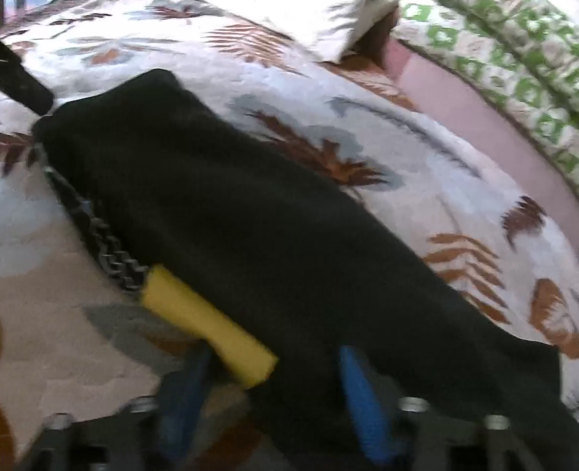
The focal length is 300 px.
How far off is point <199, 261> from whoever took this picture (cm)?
Somewhere near 11.6 centimetres.

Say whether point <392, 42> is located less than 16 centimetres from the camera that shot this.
no

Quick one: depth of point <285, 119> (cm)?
It's 23.7 centimetres away.

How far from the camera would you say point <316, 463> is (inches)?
3.6 inches from the camera.

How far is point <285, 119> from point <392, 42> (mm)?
About 320 millimetres.

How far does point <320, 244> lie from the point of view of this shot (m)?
Looks like 0.131 metres.

